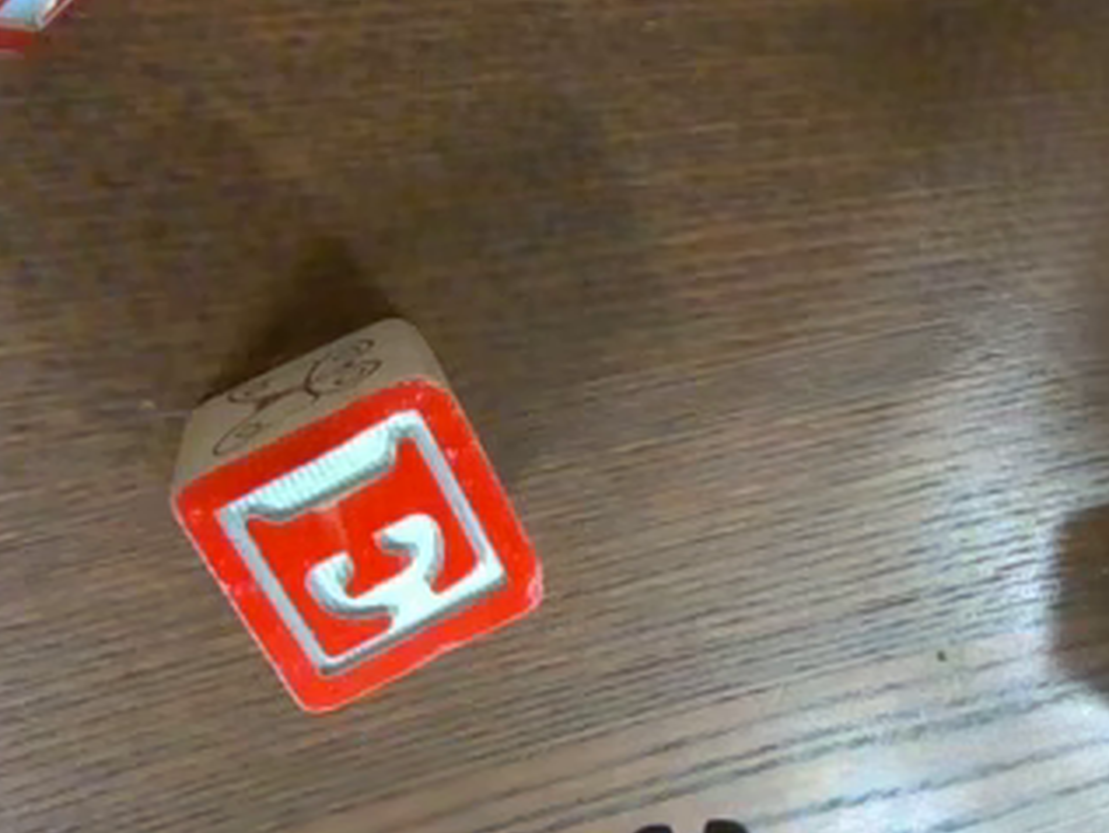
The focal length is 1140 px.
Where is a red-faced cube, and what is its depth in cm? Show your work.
Position in the image: (341, 502)
Endpoints: (222, 580), (482, 450)
Span in pixels = sqrt((482 - 222)^2 + (580 - 450)^2) = 291 px
True span: about 3.0 cm
Depth = focal length * true span / span in pixels = 1140 * 3.0 / 291 = 11.8 cm
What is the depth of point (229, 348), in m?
0.138
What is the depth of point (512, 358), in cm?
15.0
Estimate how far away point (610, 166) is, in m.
0.146
